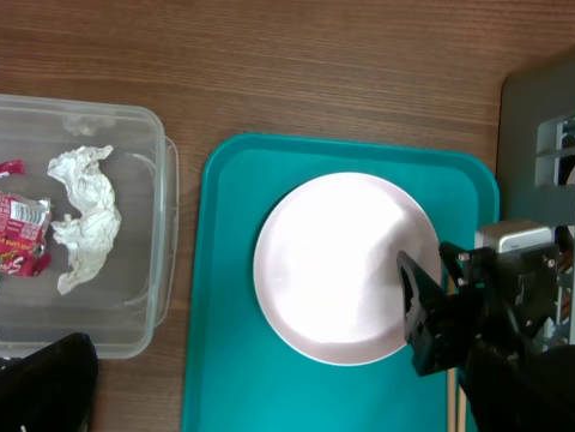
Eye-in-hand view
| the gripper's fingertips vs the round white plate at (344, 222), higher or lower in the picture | Lower |
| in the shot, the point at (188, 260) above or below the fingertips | Above |
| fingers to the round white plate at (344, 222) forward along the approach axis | 0.28 m |
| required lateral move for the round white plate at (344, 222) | Right |
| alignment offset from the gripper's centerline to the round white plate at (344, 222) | Right by 0.06 m, then down by 0.11 m |
